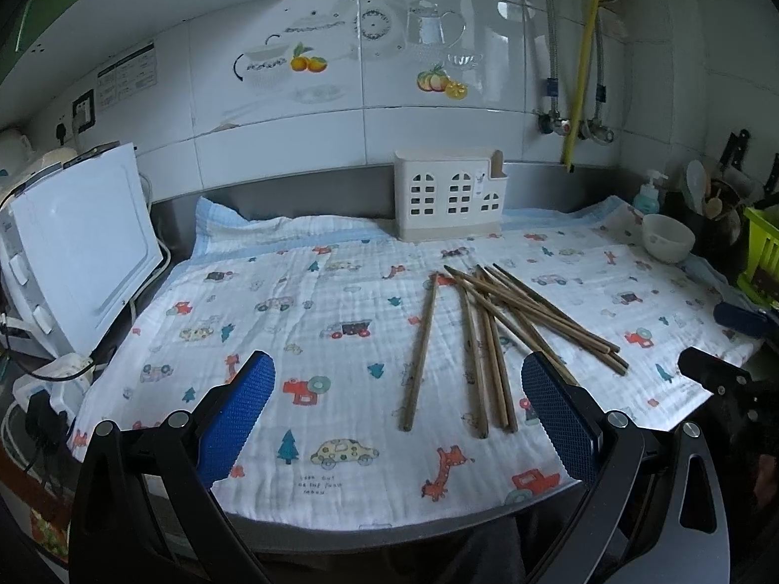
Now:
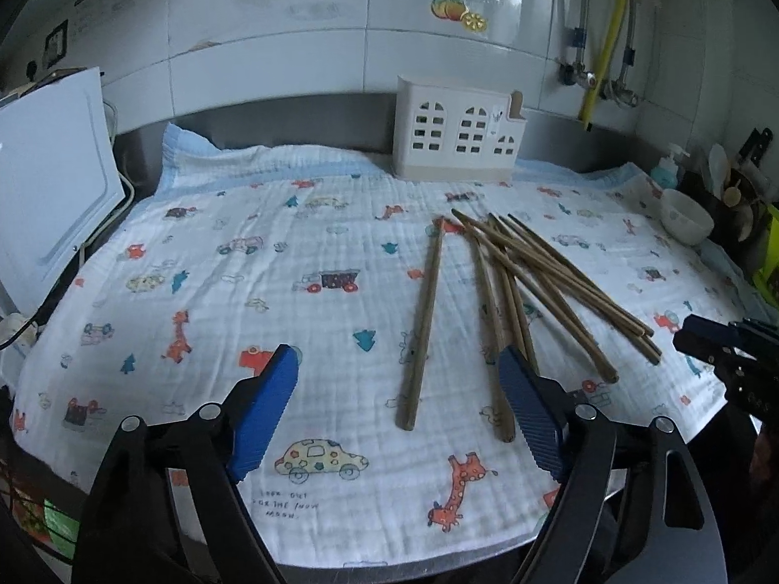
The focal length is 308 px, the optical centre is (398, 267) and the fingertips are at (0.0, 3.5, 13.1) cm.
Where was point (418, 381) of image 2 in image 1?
[414, 397]
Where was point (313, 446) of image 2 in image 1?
[339, 444]
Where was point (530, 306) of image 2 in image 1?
[507, 338]
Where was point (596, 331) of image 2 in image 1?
[564, 353]
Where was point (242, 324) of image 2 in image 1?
[283, 363]
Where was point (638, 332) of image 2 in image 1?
[604, 350]
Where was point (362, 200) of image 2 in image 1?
[372, 262]
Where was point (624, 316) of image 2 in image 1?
[591, 338]
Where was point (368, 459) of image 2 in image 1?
[378, 451]
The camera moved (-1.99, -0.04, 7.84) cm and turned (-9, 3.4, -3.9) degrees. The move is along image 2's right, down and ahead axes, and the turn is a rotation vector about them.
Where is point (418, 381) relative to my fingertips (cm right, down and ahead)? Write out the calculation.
Same point in image 1: (414, 397)
Lens distortion: too large to triangulate
Depth: about 18.4 cm
Right of the camera: about 1.2 cm
Down from the camera: about 7.2 cm
From the fingertips = (right, down, depth) - fingertips = (1.2, 7.2, 18.4) - (0.0, 3.5, 13.1) = (1.2, 3.7, 5.3) cm
Is that point where the fingertips would close? no
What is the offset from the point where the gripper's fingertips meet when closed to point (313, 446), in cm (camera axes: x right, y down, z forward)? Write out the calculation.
Same point in image 1: (339, 444)
Lens distortion: significant, but it mostly cancels in the depth
With the camera's turn undone = (339, 444) rotated by (9, -3.4, 3.9) degrees = (315, 382)
Parallax in y = 382 - 446 = -64 px
Pixels from centre = 382 - 267 = 115 px
Depth = (focal length * move down - pixels from centre * move ahead) / parallax = (308 * (-0.04) - 115 * 7.84) / (-64) = (-12.32 - 901.6) / (-64) = -913.92 / (-64) = 14.3 cm
Right of the camera: about -4.7 cm
Down from the camera: about 9.8 cm
From the fingertips = (right, down, depth) - fingertips = (-4.7, 9.8, 14.3) - (0.0, 3.5, 13.1) = (-4.7, 6.3, 1.2) cm
Is that point where the fingertips would close? no
